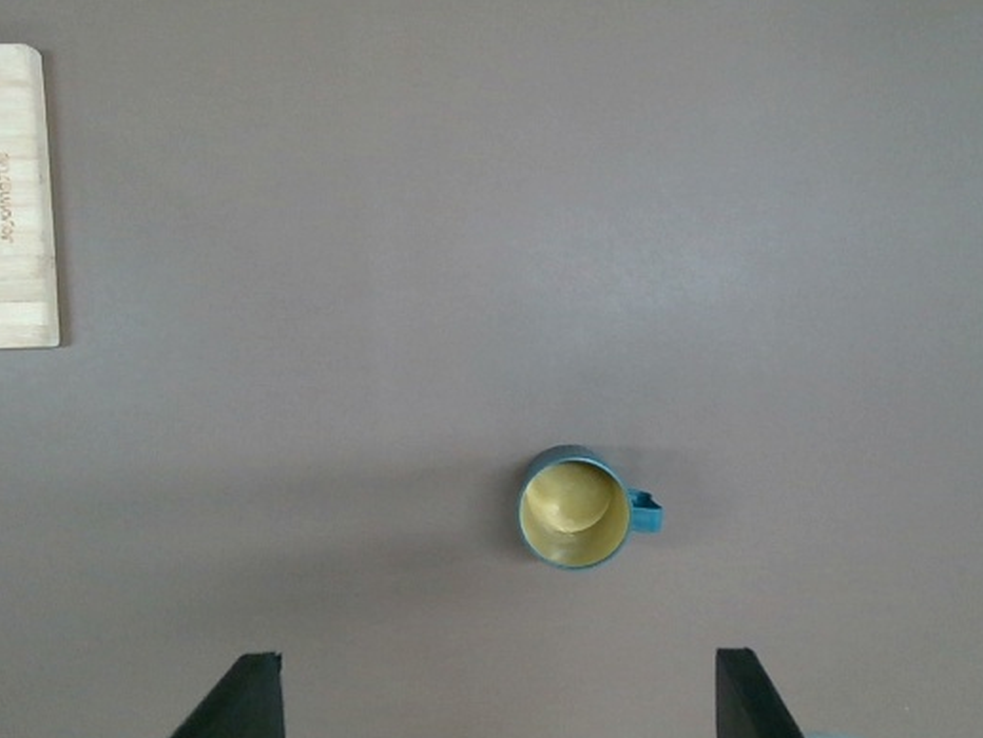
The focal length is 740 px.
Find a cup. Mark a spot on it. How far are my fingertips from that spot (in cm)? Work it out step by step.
Where the fingertips would meet: at (500, 660), depth ≈ 16.4 cm
Cup: at (578, 512), depth ≈ 61.3 cm
Forward = object depth − fingertip depth = 61.3 − 16.4 = 44.9 cm
Right of the fingertips ≈ 3.6 cm
Down from the fingertips ≈ 4.0 cm
Straight-line distance = √(forward² + right² + down²) = √(44.9² + 3.6² + 4.0²) = 45.2 cm
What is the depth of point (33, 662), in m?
0.630
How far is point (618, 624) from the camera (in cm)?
63.1
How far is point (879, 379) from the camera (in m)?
0.620
